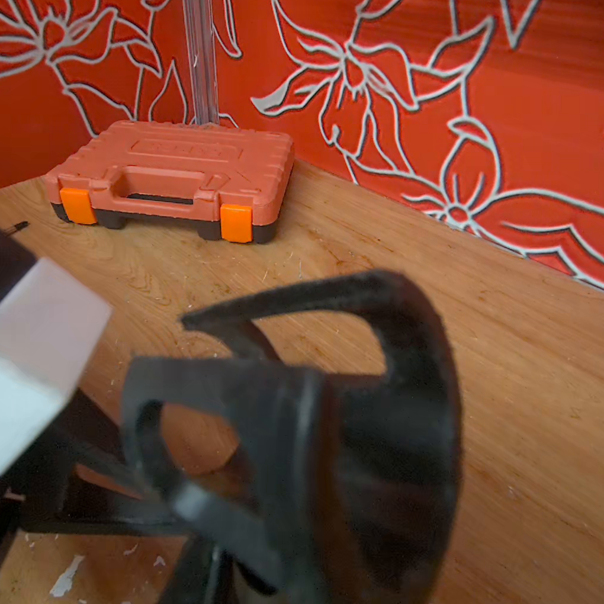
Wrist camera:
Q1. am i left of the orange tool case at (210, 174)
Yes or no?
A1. no

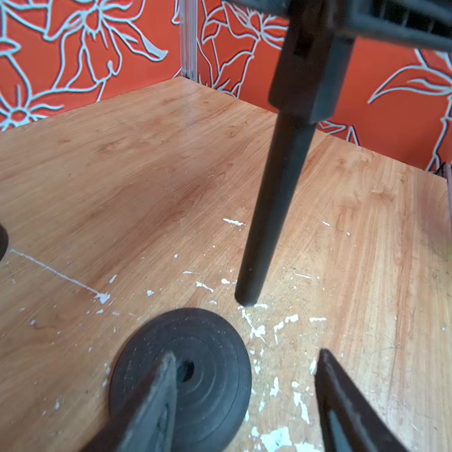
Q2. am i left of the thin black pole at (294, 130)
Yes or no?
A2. yes

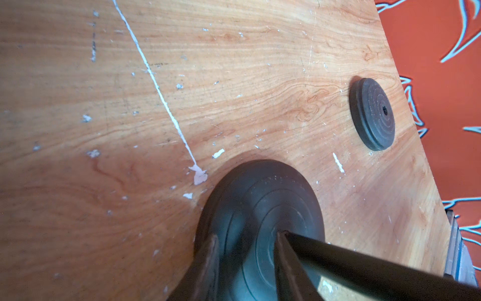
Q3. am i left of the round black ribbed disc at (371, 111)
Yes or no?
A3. yes

